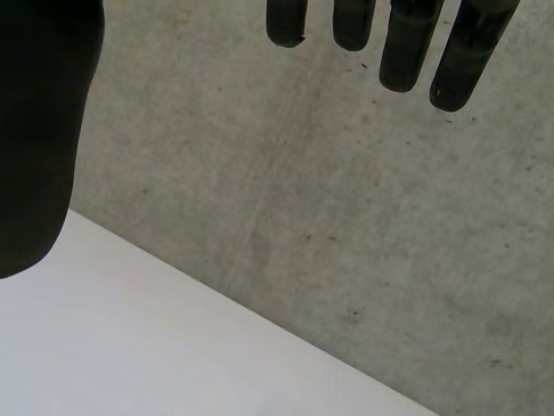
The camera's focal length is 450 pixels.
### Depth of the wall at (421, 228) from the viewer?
Looks like 656 millimeters.

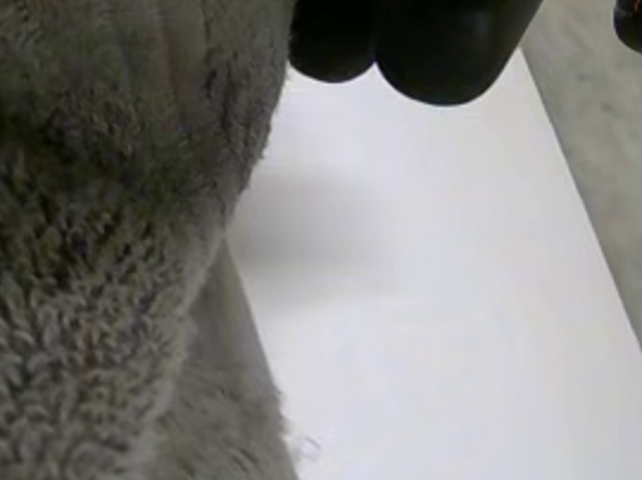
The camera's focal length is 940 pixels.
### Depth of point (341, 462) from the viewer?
Looks like 213 millimeters.

